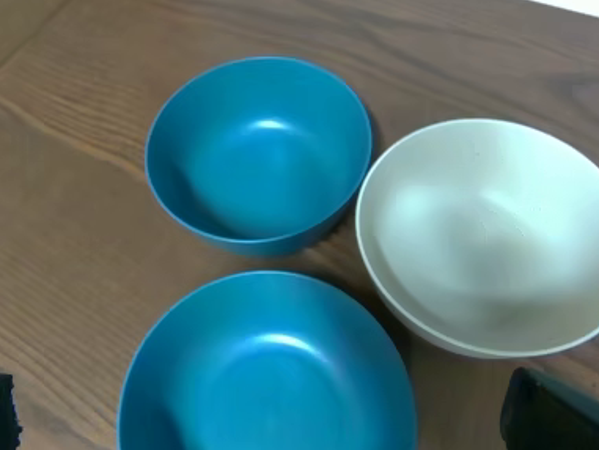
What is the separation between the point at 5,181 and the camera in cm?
44.8

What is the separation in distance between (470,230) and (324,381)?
162 mm

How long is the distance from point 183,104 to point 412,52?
0.230 meters

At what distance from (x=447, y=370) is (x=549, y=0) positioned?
379 millimetres

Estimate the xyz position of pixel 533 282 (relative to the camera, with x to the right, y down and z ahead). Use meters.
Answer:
(0.166, 0.041, 0.382)

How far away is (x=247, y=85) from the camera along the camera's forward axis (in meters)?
0.431

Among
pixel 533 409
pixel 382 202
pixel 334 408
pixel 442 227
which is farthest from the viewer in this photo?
pixel 442 227

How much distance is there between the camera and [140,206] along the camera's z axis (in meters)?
0.429

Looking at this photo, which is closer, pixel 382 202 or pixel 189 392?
pixel 189 392

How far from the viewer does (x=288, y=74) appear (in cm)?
42.0

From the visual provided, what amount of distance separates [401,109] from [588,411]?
1.348 ft

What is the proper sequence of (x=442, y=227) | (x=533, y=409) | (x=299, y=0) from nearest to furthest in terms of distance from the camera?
1. (x=533, y=409)
2. (x=442, y=227)
3. (x=299, y=0)

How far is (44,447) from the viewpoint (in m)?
0.340

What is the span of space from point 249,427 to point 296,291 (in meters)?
0.097

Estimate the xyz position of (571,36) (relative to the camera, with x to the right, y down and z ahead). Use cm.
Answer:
(25.1, -17.5, 49.5)

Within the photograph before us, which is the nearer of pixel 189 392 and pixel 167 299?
pixel 189 392

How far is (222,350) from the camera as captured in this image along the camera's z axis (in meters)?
0.356

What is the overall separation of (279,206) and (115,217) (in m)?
0.140

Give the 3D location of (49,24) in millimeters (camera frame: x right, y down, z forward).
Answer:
(-284, -228, 549)

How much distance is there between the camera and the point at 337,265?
39.7 centimetres

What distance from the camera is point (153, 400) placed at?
32.2 cm

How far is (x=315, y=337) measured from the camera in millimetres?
352

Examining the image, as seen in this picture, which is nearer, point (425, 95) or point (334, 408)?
point (334, 408)
